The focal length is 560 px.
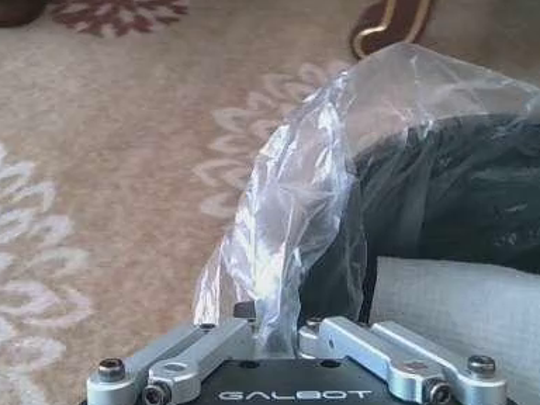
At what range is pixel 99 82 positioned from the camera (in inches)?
27.71

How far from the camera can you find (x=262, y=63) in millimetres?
759

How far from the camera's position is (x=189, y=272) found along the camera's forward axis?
54.1cm

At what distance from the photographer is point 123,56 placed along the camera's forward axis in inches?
29.13

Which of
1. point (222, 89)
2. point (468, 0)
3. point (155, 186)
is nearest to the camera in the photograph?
point (155, 186)

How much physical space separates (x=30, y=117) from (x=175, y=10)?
292 mm

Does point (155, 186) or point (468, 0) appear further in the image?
point (468, 0)

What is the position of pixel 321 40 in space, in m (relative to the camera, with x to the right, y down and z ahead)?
(0.075, -0.238, 0.808)

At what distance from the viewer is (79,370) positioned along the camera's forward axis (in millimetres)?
469

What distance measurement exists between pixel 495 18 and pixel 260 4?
377 mm

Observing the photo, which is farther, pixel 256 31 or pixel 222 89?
pixel 256 31

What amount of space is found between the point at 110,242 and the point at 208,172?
0.453 feet

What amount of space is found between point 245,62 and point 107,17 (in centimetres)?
22.3

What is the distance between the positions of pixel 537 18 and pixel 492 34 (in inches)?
4.19

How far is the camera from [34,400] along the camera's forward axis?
449 millimetres

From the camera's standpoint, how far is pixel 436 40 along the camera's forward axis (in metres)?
0.837

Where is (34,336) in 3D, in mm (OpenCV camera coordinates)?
(-209, 119, 483)

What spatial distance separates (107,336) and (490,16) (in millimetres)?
765

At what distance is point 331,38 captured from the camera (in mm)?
812

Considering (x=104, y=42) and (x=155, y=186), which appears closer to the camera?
(x=155, y=186)

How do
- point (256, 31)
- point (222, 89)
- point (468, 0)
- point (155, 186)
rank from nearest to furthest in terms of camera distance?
point (155, 186) → point (222, 89) → point (256, 31) → point (468, 0)

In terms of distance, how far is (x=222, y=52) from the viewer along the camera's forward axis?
0.767 meters

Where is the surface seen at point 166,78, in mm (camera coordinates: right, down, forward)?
(-137, -164, 721)
